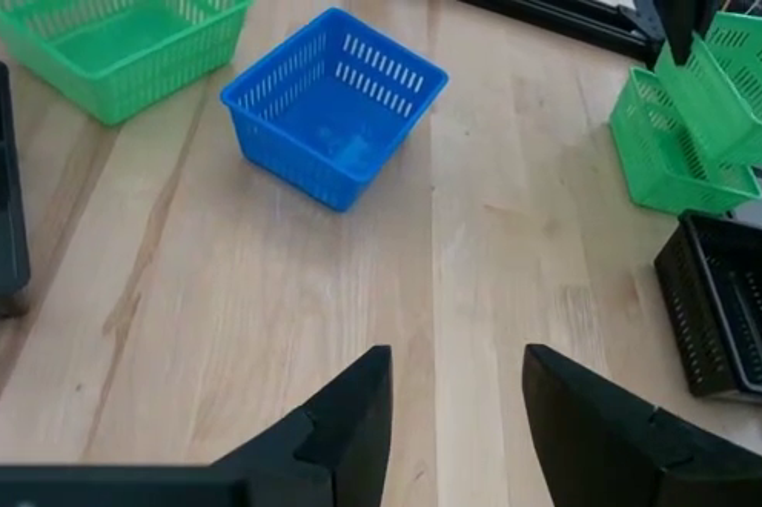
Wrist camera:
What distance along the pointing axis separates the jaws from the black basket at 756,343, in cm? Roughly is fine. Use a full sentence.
Ignoring sideways offset, the black basket at 756,343 is ahead of the fingertips along the gripper's pointing direction by 28cm.
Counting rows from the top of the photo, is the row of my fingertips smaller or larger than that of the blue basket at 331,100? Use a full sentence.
The row number is larger for the fingertips.
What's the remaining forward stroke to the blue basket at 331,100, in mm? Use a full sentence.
Looking down the gripper's axis, the fingertips are behind the blue basket at 331,100 by 354mm.
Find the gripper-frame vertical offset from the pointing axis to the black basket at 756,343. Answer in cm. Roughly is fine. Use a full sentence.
The gripper's vertical error to the black basket at 756,343, expressed in its own frame, is 14cm down.
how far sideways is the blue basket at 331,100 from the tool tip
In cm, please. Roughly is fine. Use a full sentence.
Measured left/right from the fingertips, the blue basket at 331,100 sits 8cm to the left.
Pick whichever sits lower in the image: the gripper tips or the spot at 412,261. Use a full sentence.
In the image, the gripper tips appear lower than the spot at 412,261.
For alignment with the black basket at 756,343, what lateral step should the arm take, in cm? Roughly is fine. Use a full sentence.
The lateral shift required before the jaws line up with the black basket at 756,343 is 29cm to the right.
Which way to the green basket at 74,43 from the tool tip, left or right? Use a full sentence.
From the hand's current position, the green basket at 74,43 is to the left.
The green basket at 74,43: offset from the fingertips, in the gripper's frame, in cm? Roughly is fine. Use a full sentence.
In the gripper's own frame, the offset from the fingertips to the green basket at 74,43 is 26cm to the left, 9cm up and 31cm forward.
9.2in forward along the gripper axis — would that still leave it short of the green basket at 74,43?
yes
